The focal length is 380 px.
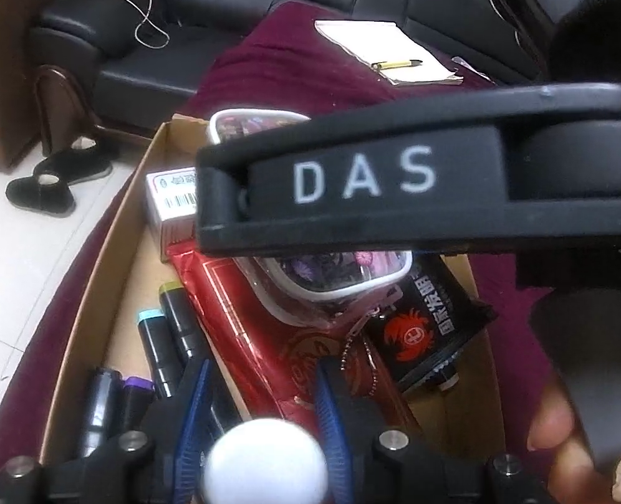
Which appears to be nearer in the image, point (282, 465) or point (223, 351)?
point (282, 465)

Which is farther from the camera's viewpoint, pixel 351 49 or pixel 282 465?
pixel 351 49

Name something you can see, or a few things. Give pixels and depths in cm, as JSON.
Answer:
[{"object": "small white barcode box", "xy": [174, 196], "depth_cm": 18.2}, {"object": "red foil packet", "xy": [259, 339], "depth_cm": 15.3}, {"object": "red crab logo", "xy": [427, 339], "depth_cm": 18.6}, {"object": "small white-capped bottle", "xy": [265, 476], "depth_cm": 8.7}]

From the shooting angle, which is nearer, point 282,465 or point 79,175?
point 282,465

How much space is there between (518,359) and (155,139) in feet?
0.974

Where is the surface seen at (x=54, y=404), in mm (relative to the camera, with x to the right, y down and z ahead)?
(-91, 55, 108)

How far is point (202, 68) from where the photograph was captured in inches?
40.31

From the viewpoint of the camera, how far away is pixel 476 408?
19.5cm

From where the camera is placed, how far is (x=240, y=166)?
6.6 cm

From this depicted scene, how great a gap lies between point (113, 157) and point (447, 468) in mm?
1392

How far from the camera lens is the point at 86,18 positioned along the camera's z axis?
33.29 inches

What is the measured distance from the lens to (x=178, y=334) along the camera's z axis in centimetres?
16.0

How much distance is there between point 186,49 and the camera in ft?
3.512

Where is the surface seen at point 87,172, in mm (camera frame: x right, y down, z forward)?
(-747, -280, 1124)

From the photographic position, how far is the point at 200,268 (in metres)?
0.161

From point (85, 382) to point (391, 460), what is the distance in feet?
0.422

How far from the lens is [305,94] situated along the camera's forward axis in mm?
368

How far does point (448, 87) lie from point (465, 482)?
59.5cm
